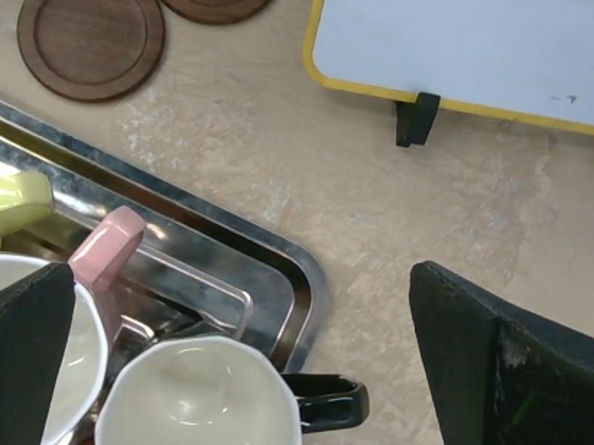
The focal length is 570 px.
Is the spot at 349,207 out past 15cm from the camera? Yes.
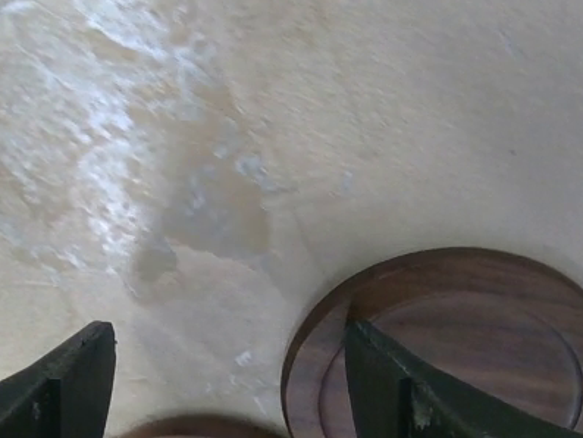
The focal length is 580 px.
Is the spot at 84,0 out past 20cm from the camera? No.
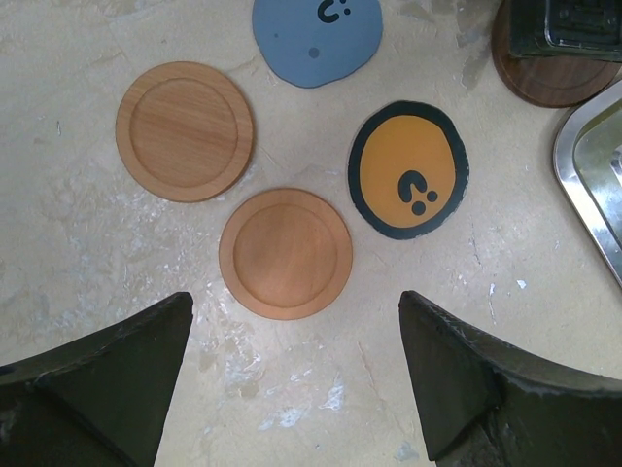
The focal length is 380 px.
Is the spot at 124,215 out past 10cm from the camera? Yes.
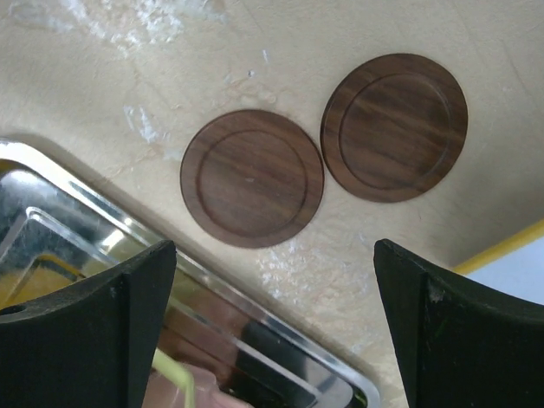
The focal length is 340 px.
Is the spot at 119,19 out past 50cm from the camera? No.
